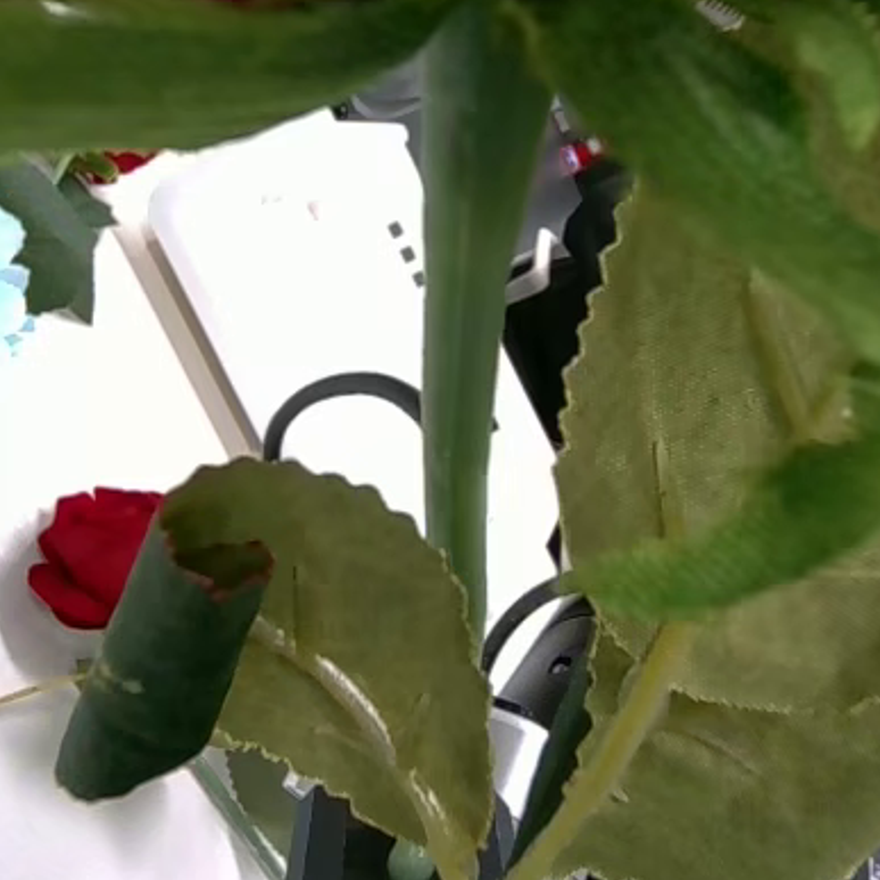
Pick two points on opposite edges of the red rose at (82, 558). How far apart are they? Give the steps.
True span ≈ 7.0 cm
Endpoints: (58, 616), (112, 489)
Span in pixels = √((112 - 58)² + (616 - 489)²) = 138 px
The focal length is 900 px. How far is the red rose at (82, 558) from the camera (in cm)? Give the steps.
Distance from the camera = focal length · true span / span in pixels = 900 · 7.0 / 138 = 45.7 cm
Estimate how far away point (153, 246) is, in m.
0.618
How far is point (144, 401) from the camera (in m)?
0.555
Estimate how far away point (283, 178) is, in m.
0.689
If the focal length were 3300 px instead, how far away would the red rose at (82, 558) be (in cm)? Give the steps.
Distance from the camera = focal length · true span / span in pixels = 3300 · 7.0 / 138 = 167.4 cm
